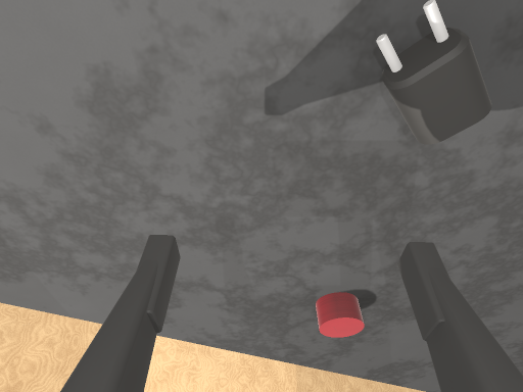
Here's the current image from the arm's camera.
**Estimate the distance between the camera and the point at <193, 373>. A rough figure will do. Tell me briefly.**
The scene depth at the point at <193, 373> is 40 cm.

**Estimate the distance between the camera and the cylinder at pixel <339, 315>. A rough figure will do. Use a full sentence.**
The scene depth at the cylinder at pixel <339, 315> is 27 cm.

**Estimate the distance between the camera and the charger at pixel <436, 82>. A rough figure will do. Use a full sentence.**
The scene depth at the charger at pixel <436, 82> is 13 cm.

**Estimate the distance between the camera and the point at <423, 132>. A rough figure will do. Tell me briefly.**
The scene depth at the point at <423, 132> is 15 cm.

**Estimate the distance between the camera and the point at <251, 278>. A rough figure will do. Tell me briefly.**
The scene depth at the point at <251, 278> is 27 cm.

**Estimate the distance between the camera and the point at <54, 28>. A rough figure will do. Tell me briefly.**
The scene depth at the point at <54, 28> is 14 cm.

